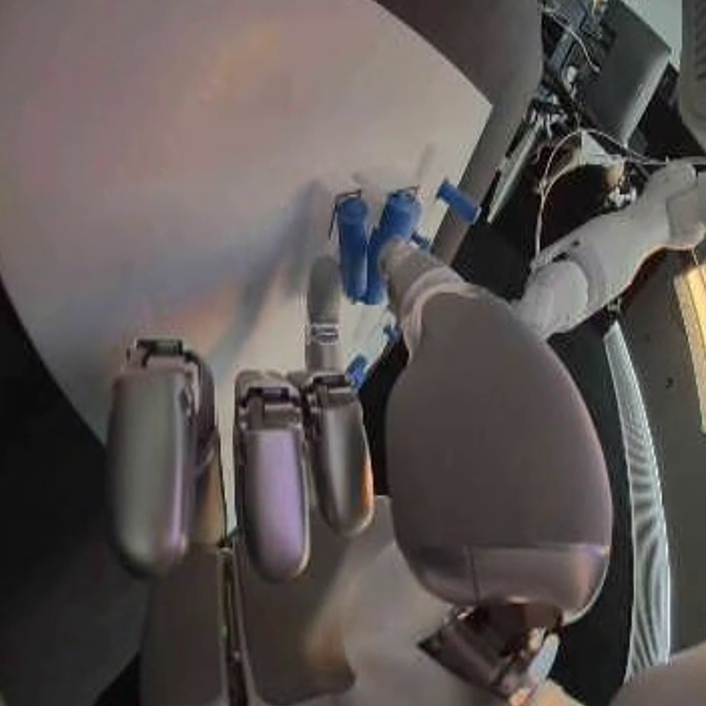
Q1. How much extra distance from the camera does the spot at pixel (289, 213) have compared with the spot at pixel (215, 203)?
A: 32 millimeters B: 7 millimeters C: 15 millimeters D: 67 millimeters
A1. A

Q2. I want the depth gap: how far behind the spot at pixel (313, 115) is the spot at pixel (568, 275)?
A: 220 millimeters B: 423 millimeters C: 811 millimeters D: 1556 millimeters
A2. A

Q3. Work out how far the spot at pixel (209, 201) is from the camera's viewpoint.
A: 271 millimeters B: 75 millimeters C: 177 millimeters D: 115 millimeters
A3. B

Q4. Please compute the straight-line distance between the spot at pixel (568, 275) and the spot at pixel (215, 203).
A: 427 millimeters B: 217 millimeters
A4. A

